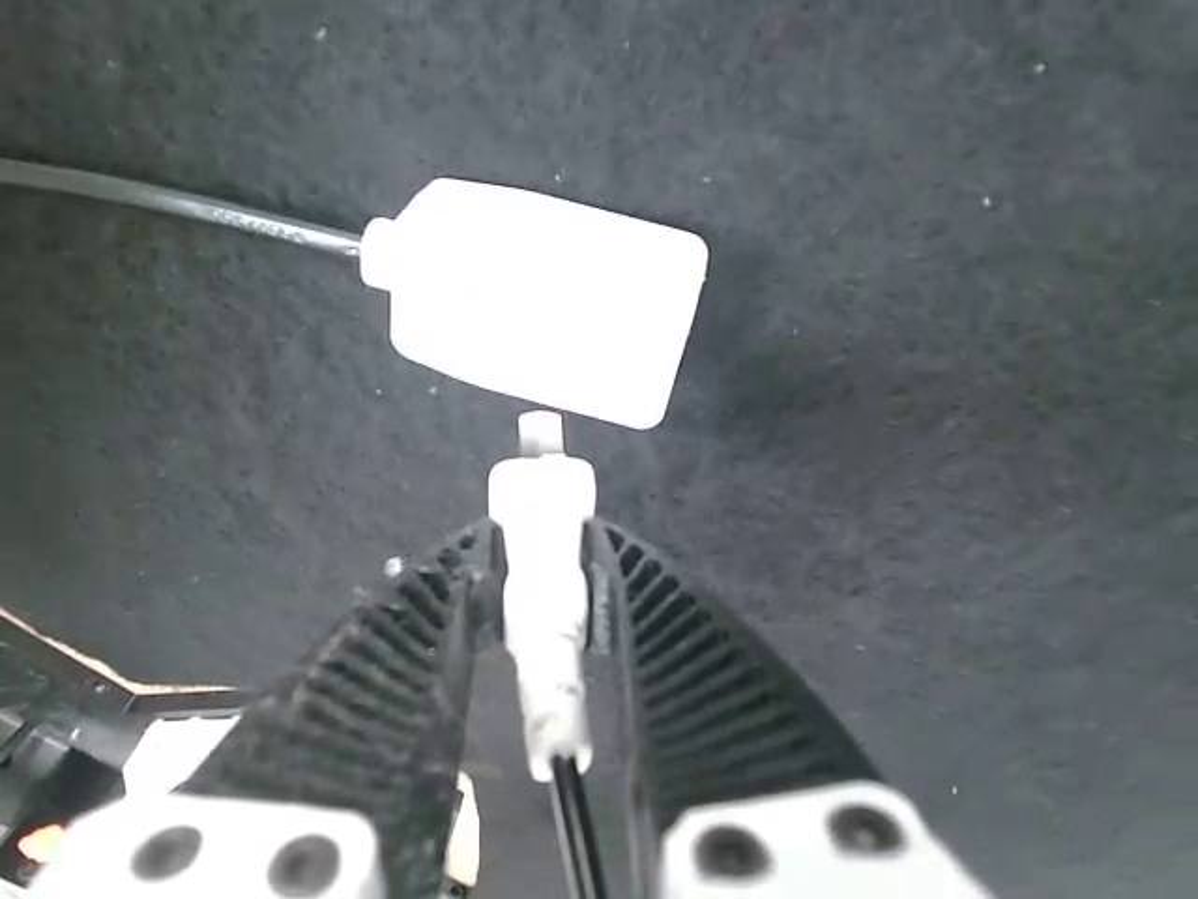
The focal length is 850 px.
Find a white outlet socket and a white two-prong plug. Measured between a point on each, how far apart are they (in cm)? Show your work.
White outlet socket: at (540, 302), depth ≈ 13.6 cm
White two-prong plug: at (540, 491), depth ≈ 13.2 cm
Offset in the image plane ≈ 3.0 cm
Depth offset = 13.6 − 13.2 = 0.4 cm
Total distance = √(offset in the image plane² + depth offset²) = √(3.0² + 0.4²) = 3.0 cm
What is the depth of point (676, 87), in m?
0.129
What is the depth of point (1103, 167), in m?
0.127
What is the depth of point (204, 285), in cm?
16.2
